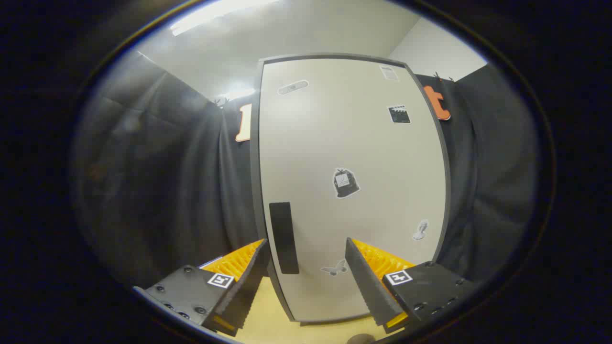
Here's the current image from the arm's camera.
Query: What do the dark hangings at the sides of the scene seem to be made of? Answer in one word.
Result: Fabric
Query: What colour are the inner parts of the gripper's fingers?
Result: They are yellow-orange.
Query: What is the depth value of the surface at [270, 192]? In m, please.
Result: Approximately 0.222 m
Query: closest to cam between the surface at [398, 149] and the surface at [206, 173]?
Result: The surface at [398, 149]
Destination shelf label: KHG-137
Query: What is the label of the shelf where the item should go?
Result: Shelf KHG-137
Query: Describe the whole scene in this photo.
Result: A two-jawed gripper points towards a large pale panel with a grey frame, which has several stickers on it and a dark upright strip near its lower left. Black curtains hang on both sides, and a pale ceiling with a bright light is visible above.
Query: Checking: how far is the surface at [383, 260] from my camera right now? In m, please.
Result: Approximately 0.097 m
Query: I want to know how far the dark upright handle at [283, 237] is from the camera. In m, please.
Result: Approximately 0.216 m
